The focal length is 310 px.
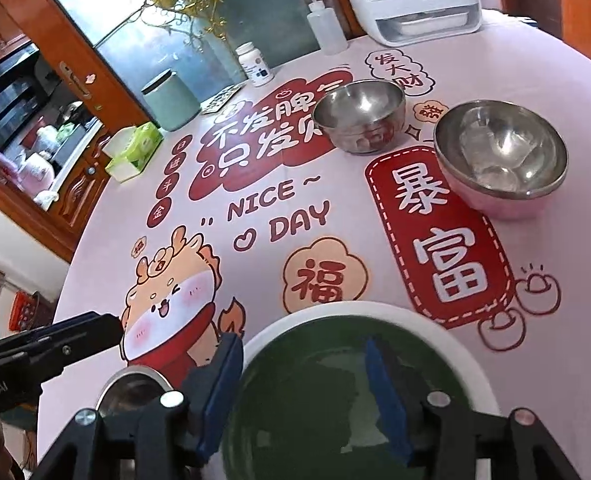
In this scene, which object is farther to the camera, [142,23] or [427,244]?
[142,23]

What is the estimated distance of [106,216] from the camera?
1.930ft

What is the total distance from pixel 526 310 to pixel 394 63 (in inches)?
18.48

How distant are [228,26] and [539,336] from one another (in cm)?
82.1

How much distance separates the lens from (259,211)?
0.365 m

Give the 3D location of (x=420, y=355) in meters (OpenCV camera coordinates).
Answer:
(0.075, 0.069, 0.163)

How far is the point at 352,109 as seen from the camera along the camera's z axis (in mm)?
348

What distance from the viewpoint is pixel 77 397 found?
12.68 inches

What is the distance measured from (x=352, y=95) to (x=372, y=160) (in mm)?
93

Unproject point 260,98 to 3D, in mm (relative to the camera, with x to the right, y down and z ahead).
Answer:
(-72, -291, 575)

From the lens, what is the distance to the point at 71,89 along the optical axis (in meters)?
0.652

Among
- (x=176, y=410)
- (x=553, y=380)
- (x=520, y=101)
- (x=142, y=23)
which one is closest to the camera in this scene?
(x=176, y=410)

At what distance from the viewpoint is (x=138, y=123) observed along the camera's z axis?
76.8 cm

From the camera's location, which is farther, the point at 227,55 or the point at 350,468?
the point at 227,55

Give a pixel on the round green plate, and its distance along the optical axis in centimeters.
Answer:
(303, 421), 19.8 centimeters

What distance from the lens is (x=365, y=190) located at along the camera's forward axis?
31.5 cm

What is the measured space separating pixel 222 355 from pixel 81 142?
192.8cm

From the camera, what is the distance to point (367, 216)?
294mm
